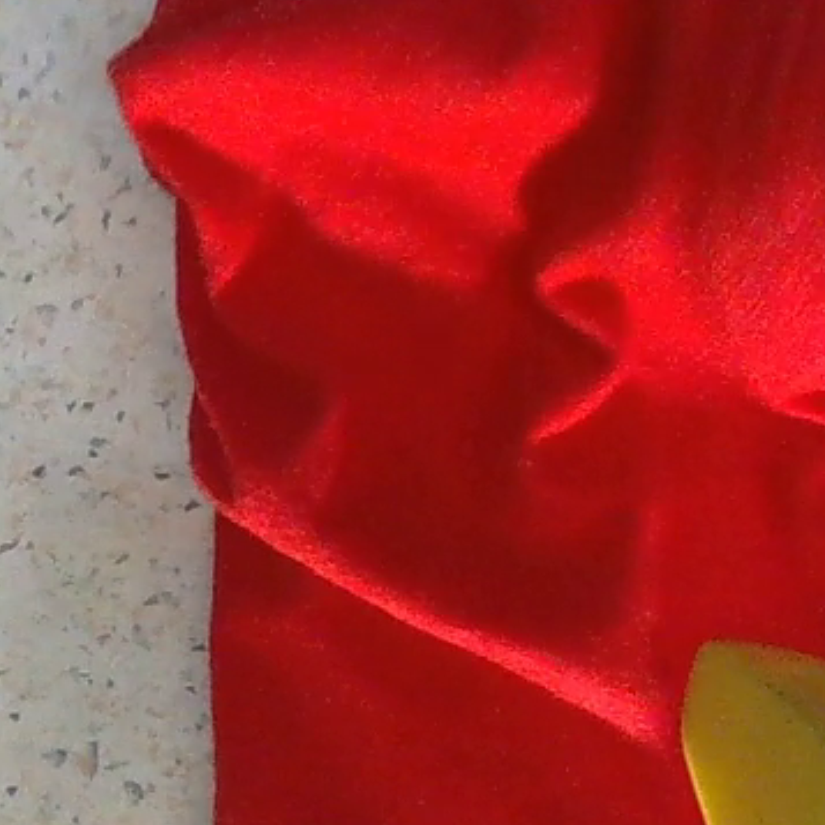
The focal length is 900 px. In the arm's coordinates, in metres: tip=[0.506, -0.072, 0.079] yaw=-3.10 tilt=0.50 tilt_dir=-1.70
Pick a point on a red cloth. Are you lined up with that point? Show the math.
Red cloth: pixel (611, 253)
Going straight down, the gripper lands at: (286, 563)
Offset right in the picture: about 0.055 m
Offset up in the picture: about 0.054 m
Picture right, in the arm's axes = (cos(yaw), sin(yaw)) = (cos(-3.10), sin(-3.10)) = (-0.999, -0.042)
Picture up, in the arm's axes = (-sin(yaw), cos(yaw)) = (0.042, -0.999)
Move = offset right * picture right + offset up * picture up = 0.055 * (-0.999, -0.042) + 0.054 * (0.042, -0.999) = (-0.053, -0.056) m
Target = tip + move = (0.506, -0.072) + (-0.053, -0.056) = (0.453, -0.128) m
Distance to move = sqrt((-0.053)^2 + (-0.056)^2) = 0.077 m
Lined up (within 0.02 m)? 0.077 >= 0.02, so no
